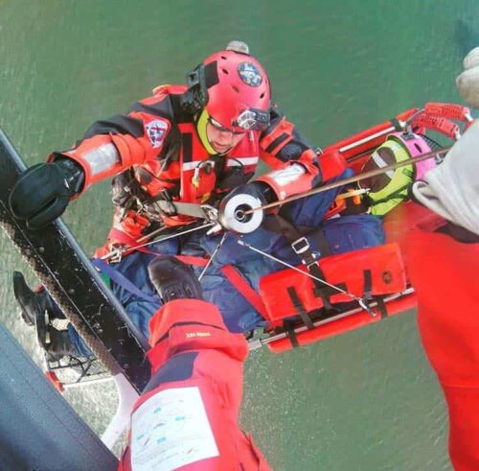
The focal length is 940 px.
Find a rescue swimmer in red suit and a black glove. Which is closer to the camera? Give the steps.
Rescue swimmer in red suit: at (192, 171), depth ~ 316.8 cm
Black glove: at (45, 192), depth ~ 251.5 cm
Compare the depths: 251.5 < 316.8
Closer: black glove
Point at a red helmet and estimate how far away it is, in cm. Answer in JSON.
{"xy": [231, 89], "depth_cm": 305.0}
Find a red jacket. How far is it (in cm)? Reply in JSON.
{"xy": [184, 154], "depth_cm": 313.7}
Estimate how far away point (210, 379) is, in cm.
216.0
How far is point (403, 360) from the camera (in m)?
4.503
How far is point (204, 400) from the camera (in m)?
2.099
